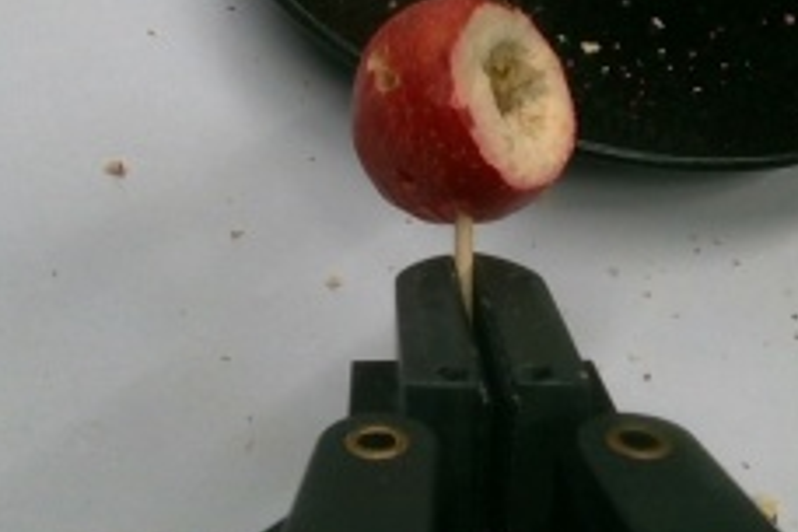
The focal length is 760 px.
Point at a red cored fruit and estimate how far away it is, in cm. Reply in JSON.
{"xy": [463, 110], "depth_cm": 7.9}
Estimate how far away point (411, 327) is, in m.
0.089
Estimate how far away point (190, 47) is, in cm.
19.6
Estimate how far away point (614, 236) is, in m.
0.177
